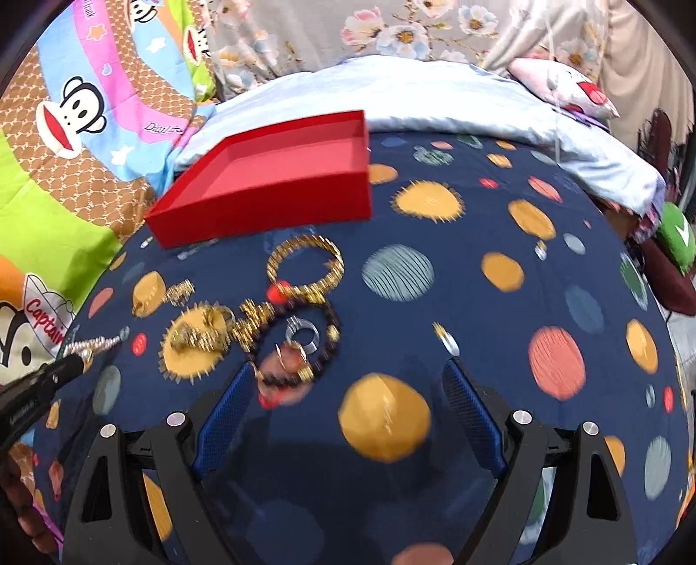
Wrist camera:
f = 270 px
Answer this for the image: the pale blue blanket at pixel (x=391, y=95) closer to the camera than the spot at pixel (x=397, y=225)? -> nope
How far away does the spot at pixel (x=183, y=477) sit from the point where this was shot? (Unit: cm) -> about 4.6 cm
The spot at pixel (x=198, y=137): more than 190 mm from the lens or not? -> yep
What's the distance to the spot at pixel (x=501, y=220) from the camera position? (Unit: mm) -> about 216 mm
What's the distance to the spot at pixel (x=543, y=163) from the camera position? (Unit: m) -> about 0.301 m
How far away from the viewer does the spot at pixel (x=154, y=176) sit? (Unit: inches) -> about 14.1 in
